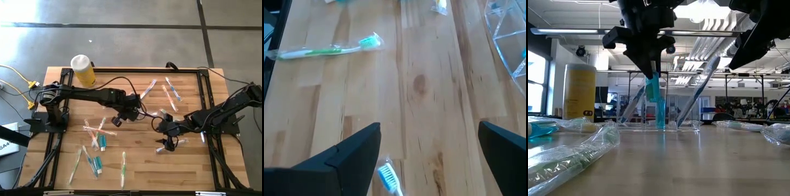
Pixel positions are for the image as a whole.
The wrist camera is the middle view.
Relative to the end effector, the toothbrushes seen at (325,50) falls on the left.
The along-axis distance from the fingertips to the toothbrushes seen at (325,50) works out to 20 centimeters.
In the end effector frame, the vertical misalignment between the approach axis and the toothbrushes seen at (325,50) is 3 centimeters up.
